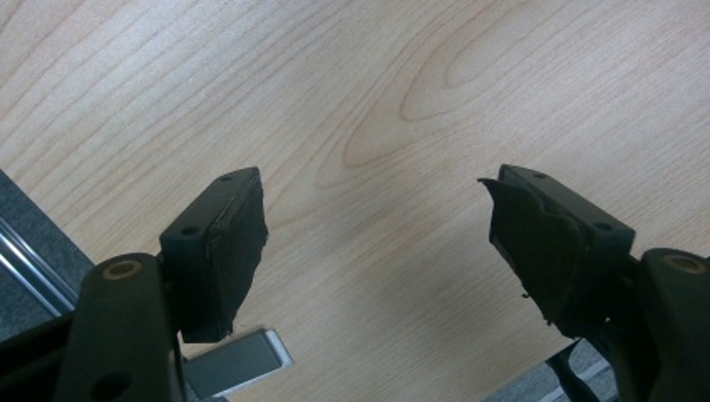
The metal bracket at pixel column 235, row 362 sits 6.4 in from the camera.
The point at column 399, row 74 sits 5.7 in from the camera.
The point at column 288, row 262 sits 6.2 in from the camera.
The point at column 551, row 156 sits 5.9 in from the camera.
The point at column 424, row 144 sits 5.9 in from the camera.
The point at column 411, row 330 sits 6.5 in from the camera.
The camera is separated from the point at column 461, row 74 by 5.7 in.
